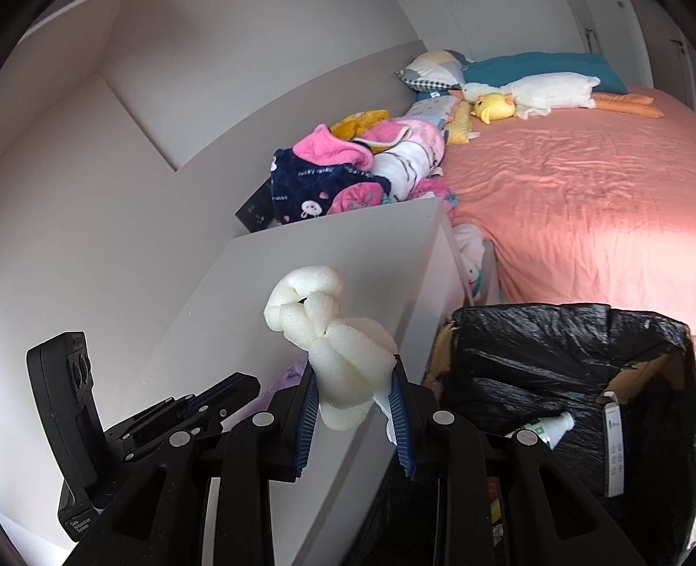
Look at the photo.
Query: Could you tell me how far apart the black trash bag at [537, 354] and the spot at [364, 198] really are? Answer in inches. Just the number.
Result: 15.5
Query: From this vantage point, how far off is the spot at [244, 349]? Answer in inches. Just the number.
Result: 12.6
Query: What's the camera depth reading for the bed at [582, 181]? Answer in inches. Just the number.
Result: 22.0
Query: I wonder if the spot at [412, 438] is further away from the camera than the black trash bag at [537, 354]. (yes/no)
Result: No
Query: what is distance of the spot at [270, 379] to the camera
Answer in inches. Just the number.
Result: 10.4
Query: what is distance of the spot at [175, 132] to the camera
Answer in inches. Just the number.
Result: 18.9
